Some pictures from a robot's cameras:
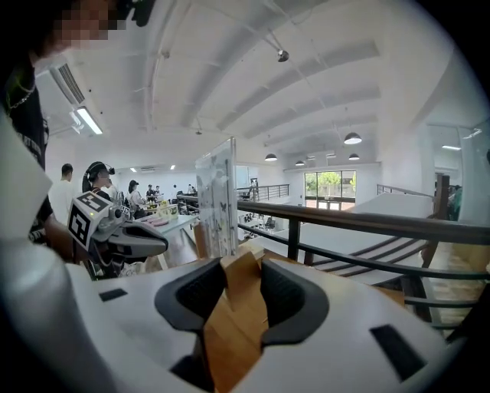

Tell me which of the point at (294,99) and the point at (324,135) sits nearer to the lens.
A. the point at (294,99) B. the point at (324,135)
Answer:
A.
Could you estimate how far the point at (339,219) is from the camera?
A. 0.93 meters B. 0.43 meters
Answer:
B.
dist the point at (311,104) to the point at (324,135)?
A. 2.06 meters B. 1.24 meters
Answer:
A.
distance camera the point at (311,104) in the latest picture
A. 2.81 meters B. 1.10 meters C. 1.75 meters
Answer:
A.
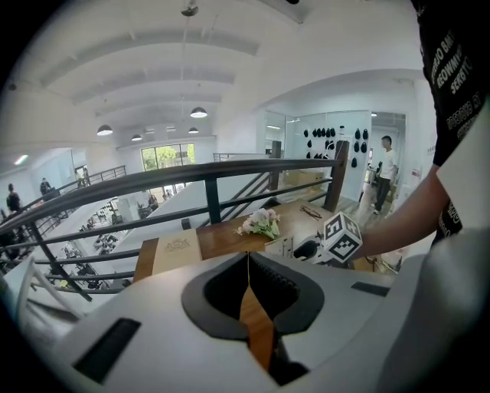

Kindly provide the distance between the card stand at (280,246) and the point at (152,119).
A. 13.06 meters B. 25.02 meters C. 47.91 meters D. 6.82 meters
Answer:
D.
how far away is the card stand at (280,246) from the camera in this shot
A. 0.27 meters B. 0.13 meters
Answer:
A.
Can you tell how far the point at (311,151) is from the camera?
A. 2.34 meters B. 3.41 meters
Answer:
B.
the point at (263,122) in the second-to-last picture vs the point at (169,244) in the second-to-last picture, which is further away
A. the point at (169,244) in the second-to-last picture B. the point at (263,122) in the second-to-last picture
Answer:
B.
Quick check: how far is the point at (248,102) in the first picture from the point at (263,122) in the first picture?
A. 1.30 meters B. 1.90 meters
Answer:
A.
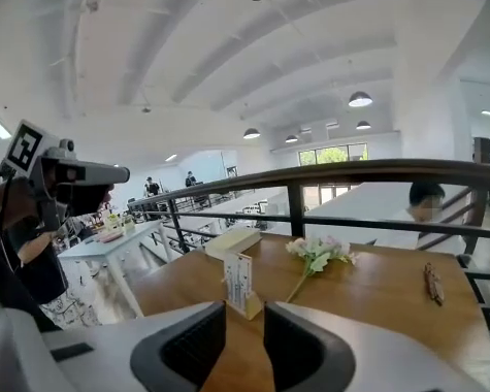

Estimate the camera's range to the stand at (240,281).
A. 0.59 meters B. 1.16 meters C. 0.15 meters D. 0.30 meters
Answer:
D.
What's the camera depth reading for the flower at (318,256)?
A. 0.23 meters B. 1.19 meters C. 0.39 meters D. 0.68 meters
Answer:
C.
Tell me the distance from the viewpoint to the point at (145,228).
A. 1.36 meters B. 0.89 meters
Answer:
A.
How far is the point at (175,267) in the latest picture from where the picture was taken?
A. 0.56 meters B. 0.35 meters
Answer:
A.
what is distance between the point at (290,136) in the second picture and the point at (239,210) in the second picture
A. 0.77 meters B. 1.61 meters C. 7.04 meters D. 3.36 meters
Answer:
D.
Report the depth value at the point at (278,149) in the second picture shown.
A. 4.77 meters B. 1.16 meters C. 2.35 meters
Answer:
C.
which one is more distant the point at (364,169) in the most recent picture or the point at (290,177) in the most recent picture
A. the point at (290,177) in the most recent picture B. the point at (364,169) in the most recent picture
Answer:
A.
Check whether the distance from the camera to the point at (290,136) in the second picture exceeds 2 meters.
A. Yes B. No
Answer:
A.
